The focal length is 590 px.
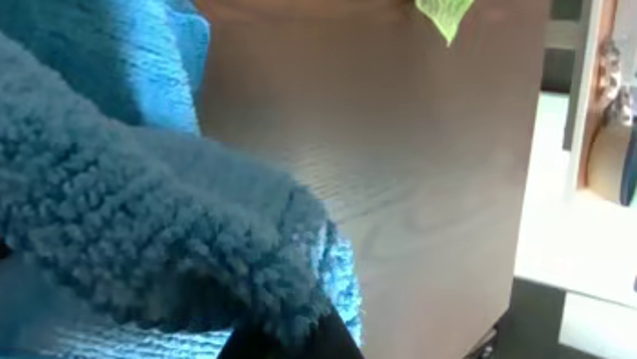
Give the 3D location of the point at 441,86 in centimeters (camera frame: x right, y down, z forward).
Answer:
(12.2, -9.4, 59.2)

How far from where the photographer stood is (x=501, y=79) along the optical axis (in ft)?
2.41

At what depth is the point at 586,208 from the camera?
1.27 metres

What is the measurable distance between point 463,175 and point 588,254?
3100 mm

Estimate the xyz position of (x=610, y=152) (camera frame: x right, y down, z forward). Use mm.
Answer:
(566, -56, 1177)

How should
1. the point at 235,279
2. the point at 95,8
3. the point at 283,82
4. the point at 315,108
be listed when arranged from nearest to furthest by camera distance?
the point at 235,279 < the point at 95,8 < the point at 283,82 < the point at 315,108

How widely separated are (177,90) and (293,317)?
0.658ft

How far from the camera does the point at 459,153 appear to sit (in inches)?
26.39

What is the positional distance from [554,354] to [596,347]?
9.16 inches

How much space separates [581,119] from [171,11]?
3.383 ft

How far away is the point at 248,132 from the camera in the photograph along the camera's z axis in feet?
1.20

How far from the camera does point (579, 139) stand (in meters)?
1.15

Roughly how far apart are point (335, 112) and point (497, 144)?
1.301 feet

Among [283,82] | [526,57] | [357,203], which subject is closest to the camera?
[283,82]

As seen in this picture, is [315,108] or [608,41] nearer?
[315,108]

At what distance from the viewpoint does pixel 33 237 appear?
0.09 meters

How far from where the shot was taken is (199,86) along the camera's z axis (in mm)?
319

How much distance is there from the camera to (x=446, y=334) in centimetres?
76.3

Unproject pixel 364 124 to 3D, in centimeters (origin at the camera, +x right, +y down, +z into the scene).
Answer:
(3.7, -4.5, 48.1)

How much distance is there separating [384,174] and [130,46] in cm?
32.4

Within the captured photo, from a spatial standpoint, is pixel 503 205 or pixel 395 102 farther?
pixel 503 205

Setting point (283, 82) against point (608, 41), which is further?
point (608, 41)

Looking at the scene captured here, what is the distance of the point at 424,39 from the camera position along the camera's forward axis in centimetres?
53.9
